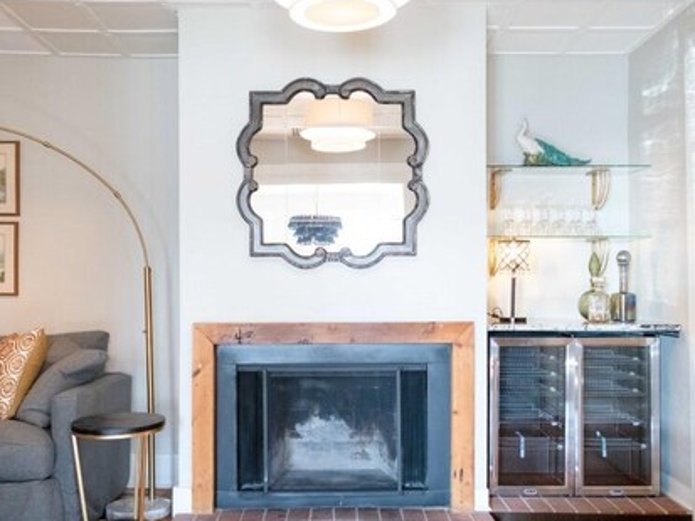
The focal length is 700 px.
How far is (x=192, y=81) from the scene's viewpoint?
3592 millimetres

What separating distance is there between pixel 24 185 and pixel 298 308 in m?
2.00

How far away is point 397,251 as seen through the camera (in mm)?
3570

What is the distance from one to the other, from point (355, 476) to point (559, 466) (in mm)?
1111

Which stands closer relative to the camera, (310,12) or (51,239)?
(310,12)

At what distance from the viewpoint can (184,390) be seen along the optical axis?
140 inches

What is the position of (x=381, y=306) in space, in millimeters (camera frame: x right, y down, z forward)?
(172, 239, 3580)

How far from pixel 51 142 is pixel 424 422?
2.80 m

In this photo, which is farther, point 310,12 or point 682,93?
point 682,93

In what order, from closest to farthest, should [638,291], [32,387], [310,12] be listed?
[310,12]
[32,387]
[638,291]

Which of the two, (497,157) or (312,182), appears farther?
(497,157)

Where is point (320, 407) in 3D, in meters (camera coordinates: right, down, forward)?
(-0.14, 0.77, 3.62)

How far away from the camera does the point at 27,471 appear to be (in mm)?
3065

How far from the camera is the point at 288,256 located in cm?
355

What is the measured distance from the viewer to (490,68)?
4291 millimetres

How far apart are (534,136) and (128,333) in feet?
9.01

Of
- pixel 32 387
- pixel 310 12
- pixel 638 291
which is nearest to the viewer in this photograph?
pixel 310 12

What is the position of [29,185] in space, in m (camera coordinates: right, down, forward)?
(-1.95, -0.46, 4.28)

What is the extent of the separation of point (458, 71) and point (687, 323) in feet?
5.65

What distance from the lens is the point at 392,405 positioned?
3582mm

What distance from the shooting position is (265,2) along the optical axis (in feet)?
11.5

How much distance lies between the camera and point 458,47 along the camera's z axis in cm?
363

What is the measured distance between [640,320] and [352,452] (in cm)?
186
